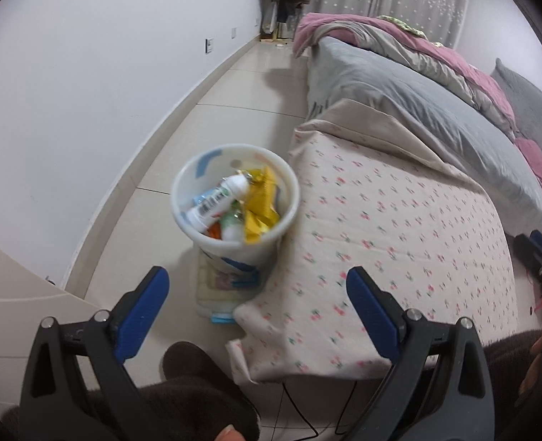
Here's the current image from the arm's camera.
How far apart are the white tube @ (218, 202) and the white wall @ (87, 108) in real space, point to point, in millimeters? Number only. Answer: 443
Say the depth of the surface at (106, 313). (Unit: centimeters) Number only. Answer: 6.1
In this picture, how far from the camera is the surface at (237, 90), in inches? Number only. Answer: 42.1
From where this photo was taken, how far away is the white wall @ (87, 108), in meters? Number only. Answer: 0.339
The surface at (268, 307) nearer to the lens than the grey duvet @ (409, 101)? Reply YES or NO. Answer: YES.
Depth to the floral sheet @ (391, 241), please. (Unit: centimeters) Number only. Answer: 27.8
